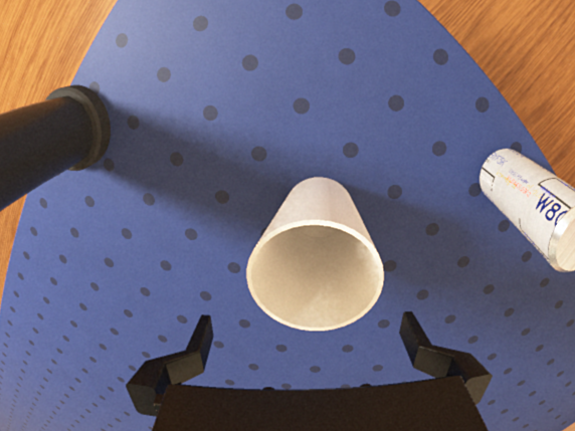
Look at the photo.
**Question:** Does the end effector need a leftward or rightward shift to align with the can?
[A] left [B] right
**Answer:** [B] right

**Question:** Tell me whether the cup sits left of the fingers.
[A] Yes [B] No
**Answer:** [B] No

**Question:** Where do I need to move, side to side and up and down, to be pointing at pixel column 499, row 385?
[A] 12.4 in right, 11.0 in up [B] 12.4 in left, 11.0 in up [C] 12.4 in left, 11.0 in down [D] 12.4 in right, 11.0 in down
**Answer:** [D] 12.4 in right, 11.0 in down

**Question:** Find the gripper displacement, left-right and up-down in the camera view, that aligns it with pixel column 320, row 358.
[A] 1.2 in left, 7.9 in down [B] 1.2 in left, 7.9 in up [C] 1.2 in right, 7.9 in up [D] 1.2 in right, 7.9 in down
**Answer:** [D] 1.2 in right, 7.9 in down

